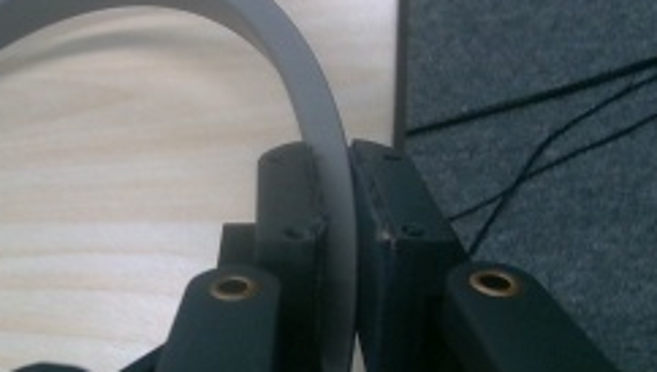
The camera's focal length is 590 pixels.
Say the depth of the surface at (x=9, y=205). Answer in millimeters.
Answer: 168
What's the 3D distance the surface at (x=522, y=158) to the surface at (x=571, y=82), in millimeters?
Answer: 141
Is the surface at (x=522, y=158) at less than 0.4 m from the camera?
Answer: No
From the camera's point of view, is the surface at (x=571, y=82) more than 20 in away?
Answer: Yes
